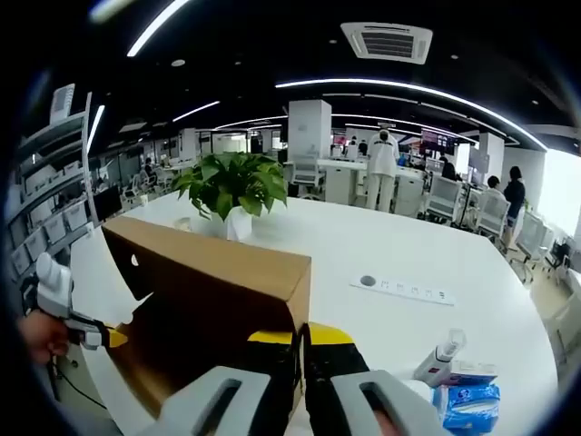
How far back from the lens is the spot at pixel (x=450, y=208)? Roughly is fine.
Around 85 in
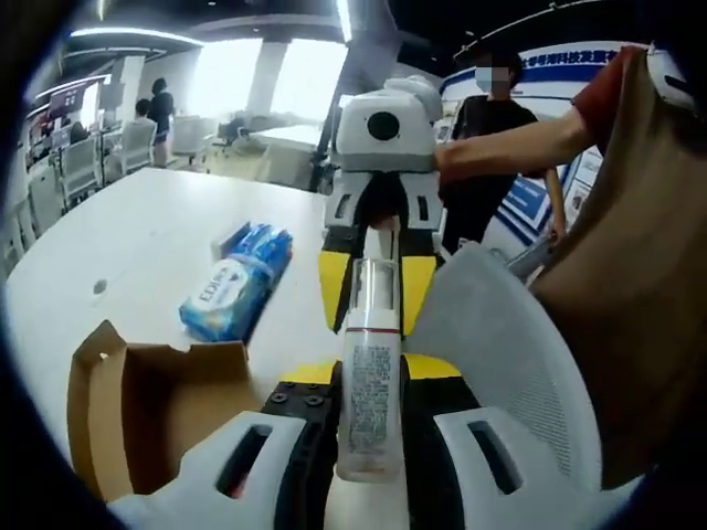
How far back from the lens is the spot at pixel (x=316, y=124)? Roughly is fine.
Around 161 in
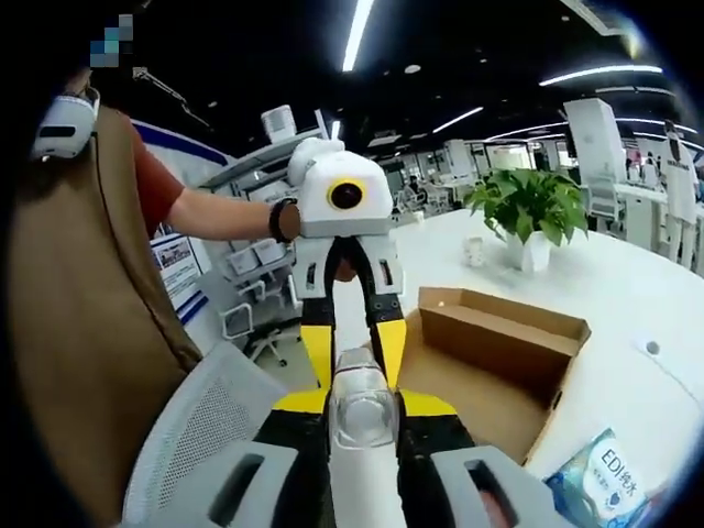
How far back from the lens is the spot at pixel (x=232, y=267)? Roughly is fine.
Around 85 in
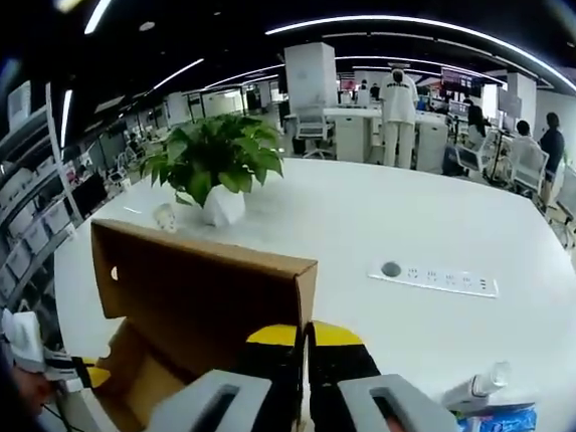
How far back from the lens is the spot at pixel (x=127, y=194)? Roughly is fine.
Around 43 in
